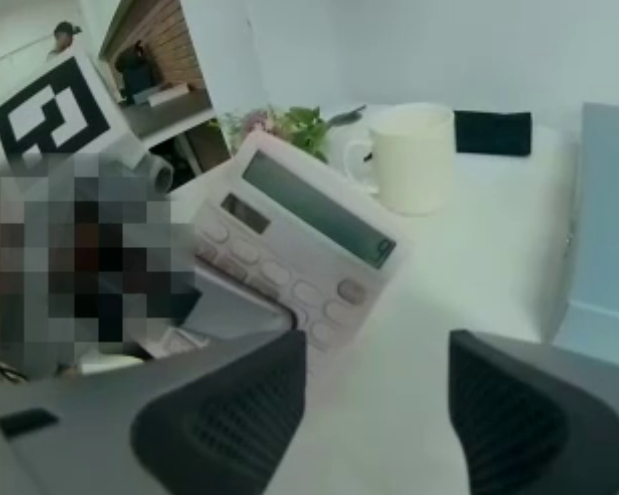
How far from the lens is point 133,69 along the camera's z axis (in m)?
1.901

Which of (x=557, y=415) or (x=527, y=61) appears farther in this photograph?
(x=527, y=61)

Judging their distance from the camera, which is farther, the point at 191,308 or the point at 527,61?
the point at 527,61

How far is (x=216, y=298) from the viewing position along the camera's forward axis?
139 mm

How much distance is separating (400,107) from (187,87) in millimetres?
1630

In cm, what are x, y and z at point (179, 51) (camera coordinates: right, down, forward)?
(-74.6, -100.4, 140.1)

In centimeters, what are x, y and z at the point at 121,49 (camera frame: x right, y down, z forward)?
(-199.4, -184.3, 249.9)

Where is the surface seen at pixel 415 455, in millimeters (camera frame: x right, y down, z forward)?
(52, 118, 153)

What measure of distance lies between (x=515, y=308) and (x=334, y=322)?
13.1 cm

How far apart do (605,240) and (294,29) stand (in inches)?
26.17

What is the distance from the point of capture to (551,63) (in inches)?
11.85

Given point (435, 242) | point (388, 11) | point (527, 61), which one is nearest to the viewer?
point (435, 242)

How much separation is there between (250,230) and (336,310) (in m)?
0.064

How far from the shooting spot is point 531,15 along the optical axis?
10.96 inches

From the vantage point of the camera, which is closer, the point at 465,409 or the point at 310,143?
the point at 465,409

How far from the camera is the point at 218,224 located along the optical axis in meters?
0.167

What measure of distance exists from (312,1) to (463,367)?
2.399 ft

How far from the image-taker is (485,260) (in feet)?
0.740

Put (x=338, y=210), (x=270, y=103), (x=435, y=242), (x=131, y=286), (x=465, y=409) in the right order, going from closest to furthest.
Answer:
(x=465, y=409) < (x=131, y=286) < (x=338, y=210) < (x=435, y=242) < (x=270, y=103)

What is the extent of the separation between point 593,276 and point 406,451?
0.141m

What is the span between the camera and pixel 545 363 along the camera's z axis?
69 mm

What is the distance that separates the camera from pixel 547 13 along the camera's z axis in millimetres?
259

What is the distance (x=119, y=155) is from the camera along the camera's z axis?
137 mm
